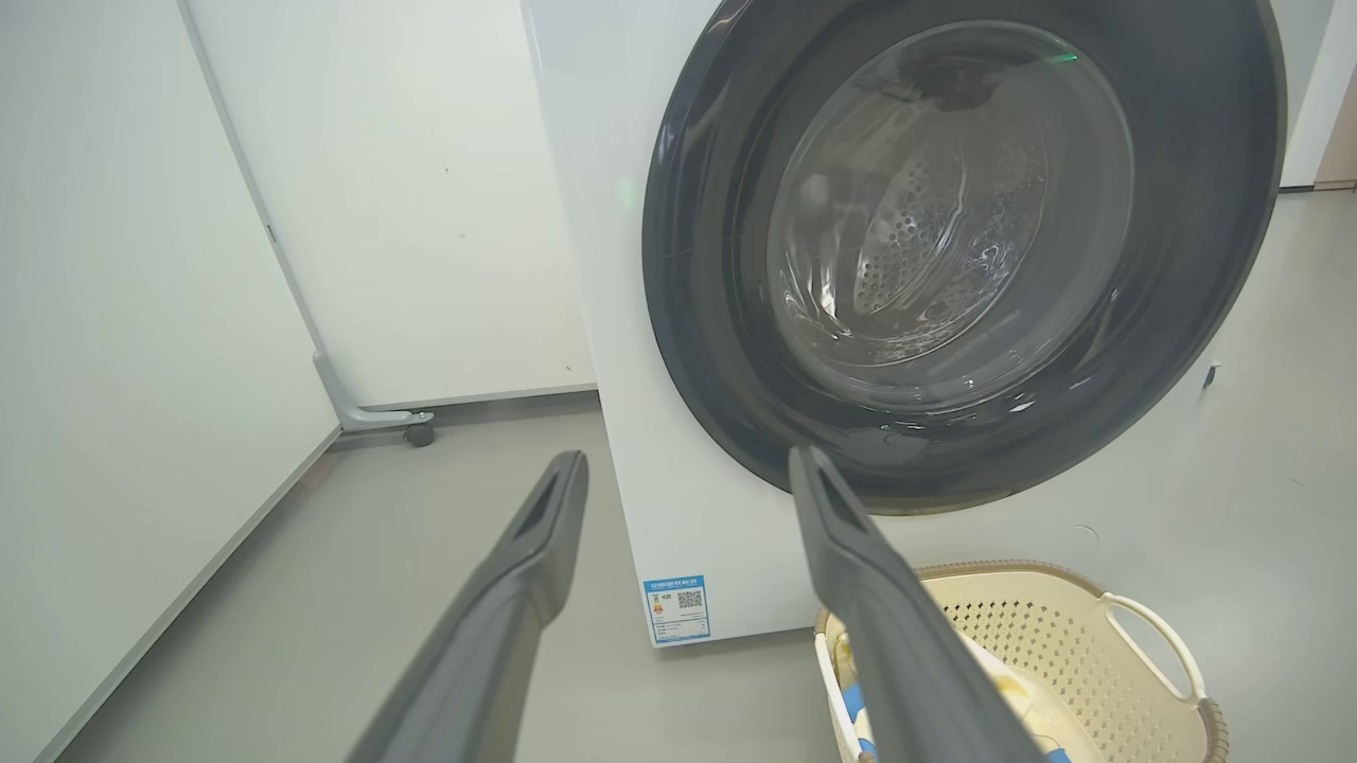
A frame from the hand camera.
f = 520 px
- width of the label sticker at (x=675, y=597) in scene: 6.4 cm.
